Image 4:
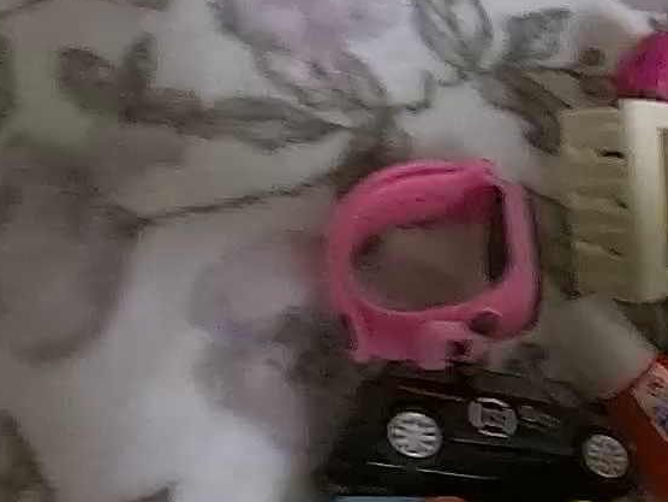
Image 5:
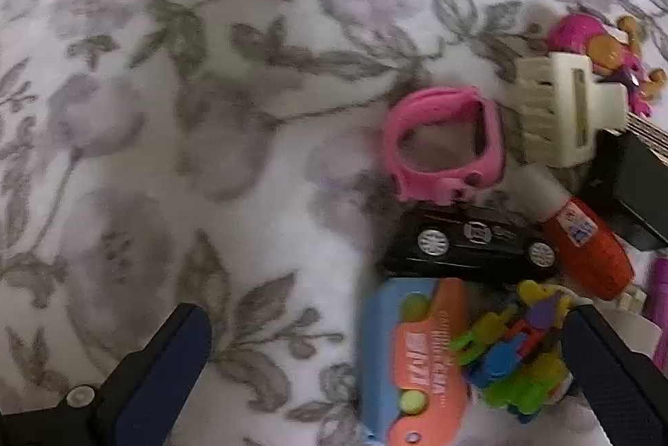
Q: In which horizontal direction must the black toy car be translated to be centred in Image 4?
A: Left
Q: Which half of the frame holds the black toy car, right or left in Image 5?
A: Right
